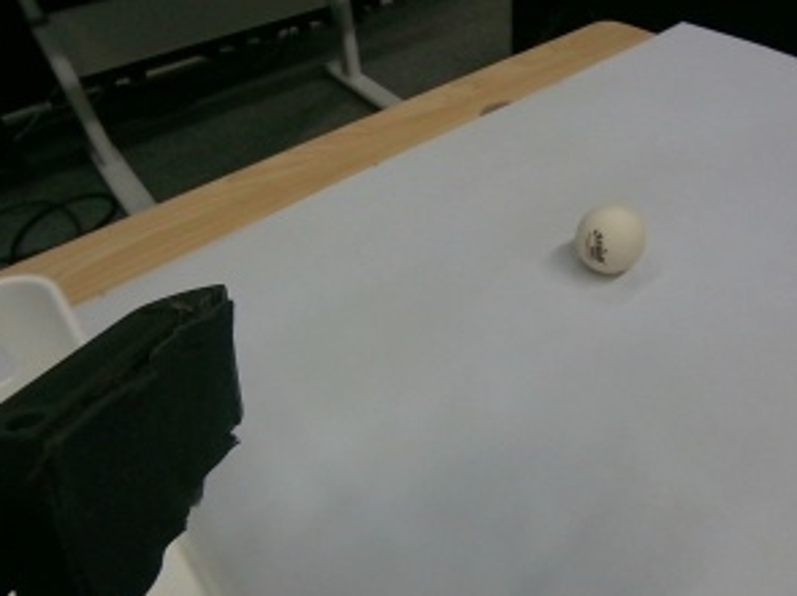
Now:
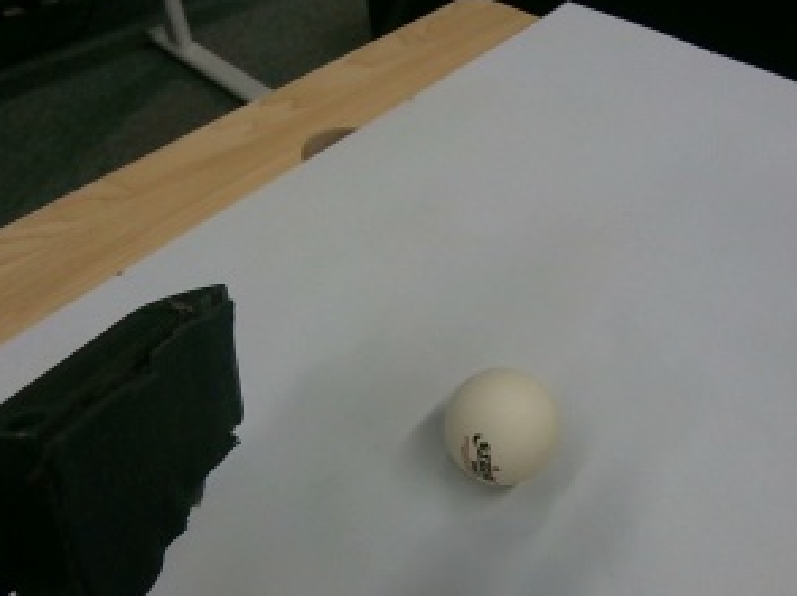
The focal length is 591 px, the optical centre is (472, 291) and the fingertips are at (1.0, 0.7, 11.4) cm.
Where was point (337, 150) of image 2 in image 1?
[505, 111]
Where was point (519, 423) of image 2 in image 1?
[621, 225]
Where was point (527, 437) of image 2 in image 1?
[625, 233]
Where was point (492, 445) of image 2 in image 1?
[604, 235]
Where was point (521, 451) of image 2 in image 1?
[621, 241]
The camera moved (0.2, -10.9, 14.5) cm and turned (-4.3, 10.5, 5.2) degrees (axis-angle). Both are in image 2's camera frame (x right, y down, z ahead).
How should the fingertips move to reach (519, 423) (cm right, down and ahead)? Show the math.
Match in image 1: (621, 225)
Lens distortion: small
Corrected for the turn = (621, 225) rotated by (4.3, -10.5, -5.2) degrees = (502, 174)
Parallax in y = 174 - 423 = -249 px
Pixels from centre = 174 - 291 = -117 px
Depth = (focal length * move down - pixels from centre * move ahead) / parallax = (591 * (-10.9) - (-117) * 14.5) / (-249) = (-6441.9 - (-1696.5)) / (-249) = -4745.4 / (-249) = 19.1 cm
Right of the camera = (x - centre x) * depth / focal length = (519 - 472) * 19.1 / 591 = 1.5 cm
Down from the camera = (y - centre y) * depth / focal length = (423 - 291) * 19.1 / 591 = 4.3 cm
From the fingertips = (right, down, depth) - fingertips = (1.5, 4.3, 19.1) - (1.0, 0.7, 11.4) = (0.5, 3.6, 7.7) cm
Is that point where the fingertips would close? no
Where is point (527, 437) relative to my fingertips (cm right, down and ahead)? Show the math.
Match in image 1: (625, 233)
Lens distortion: small
Corrected for the turn = (625, 233) rotated by (4.3, -10.5, -5.2) degrees = (507, 181)
Parallax in y = 181 - 437 = -256 px
Pixels from centre = 181 - 291 = -110 px
Depth = (focal length * move down - pixels from centre * move ahead) / parallax = (591 * (-10.9) - (-110) * 14.5) / (-256) = (-6441.9 - (-1595)) / (-256) = -4846.9 / (-256) = 18.9 cm
Right of the camera = (x - centre x) * depth / focal length = (527 - 472) * 18.9 / 591 = 1.8 cm
Down from the camera = (y - centre y) * depth / focal length = (437 - 291) * 18.9 / 591 = 4.7 cm
From the fingertips = (right, down, depth) - fingertips = (1.8, 4.7, 18.9) - (1.0, 0.7, 11.4) = (0.8, 4.0, 7.5) cm
Is that point where the fingertips would close? no
